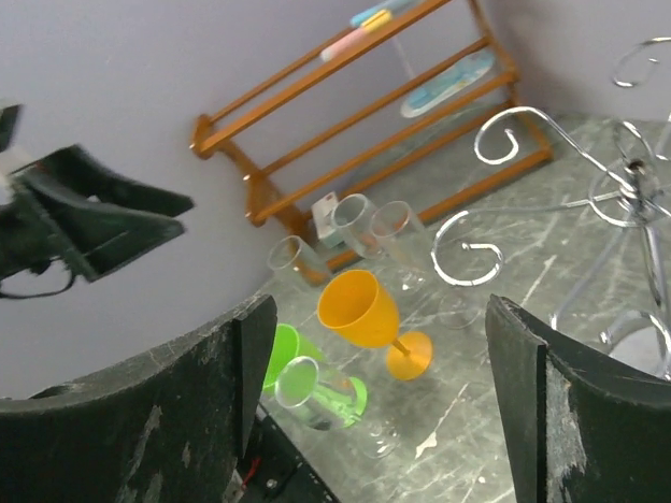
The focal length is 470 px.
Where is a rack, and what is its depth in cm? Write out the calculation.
Position in the image: (268, 204)
Opposite edges: (245, 183), (493, 37)
Apparent size = √((493 − 245)² + (183 − 37)²) = 288 px
Real size ≈ 49.4 cm
Depth = focal length × real size ÷ apparent size = 470 × 49.4 ÷ 288 = 80.6 cm
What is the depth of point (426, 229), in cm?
80.0
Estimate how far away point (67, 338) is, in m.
0.768
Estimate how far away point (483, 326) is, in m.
0.640
